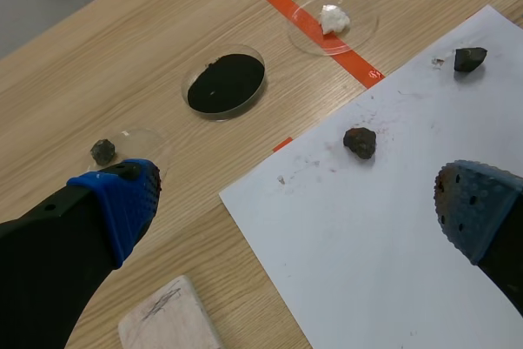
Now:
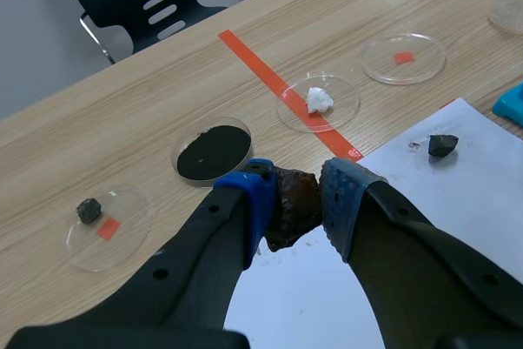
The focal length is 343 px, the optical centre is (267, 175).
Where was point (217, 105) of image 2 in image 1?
[223, 33]
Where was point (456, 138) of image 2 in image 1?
[485, 51]
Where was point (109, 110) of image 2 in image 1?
[107, 47]
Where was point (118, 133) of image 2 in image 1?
[120, 70]
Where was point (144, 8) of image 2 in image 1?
out of view
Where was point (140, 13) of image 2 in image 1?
out of view
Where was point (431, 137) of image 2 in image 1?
[457, 51]
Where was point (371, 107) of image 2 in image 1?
[390, 23]
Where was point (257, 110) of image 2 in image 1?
[267, 34]
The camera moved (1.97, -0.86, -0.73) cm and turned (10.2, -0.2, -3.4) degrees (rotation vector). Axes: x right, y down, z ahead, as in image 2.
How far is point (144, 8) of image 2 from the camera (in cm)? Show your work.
Same point in image 1: out of view, so can't triangulate
Depth by eye ≈ 106.3 cm
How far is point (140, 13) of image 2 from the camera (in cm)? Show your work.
Same point in image 1: out of view, so can't triangulate
Depth by eye ≈ 106.4 cm
